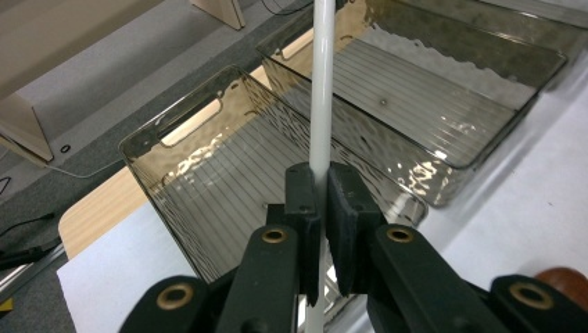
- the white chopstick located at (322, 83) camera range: 0.08 m.
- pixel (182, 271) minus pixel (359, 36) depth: -0.13 m.
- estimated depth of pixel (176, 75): 1.61 m.
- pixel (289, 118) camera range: 0.31 m.
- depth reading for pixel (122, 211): 0.38 m.
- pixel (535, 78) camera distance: 0.28 m.
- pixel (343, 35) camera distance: 0.43 m.
